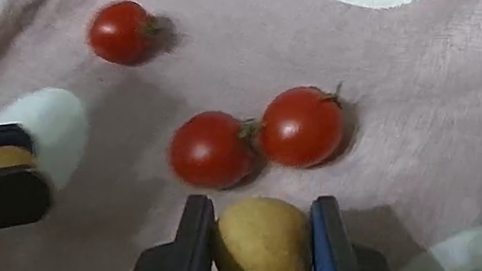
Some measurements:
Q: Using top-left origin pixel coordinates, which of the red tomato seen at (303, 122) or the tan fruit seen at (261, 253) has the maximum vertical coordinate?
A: the tan fruit
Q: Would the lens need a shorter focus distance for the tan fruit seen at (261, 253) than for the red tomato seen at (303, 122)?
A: yes
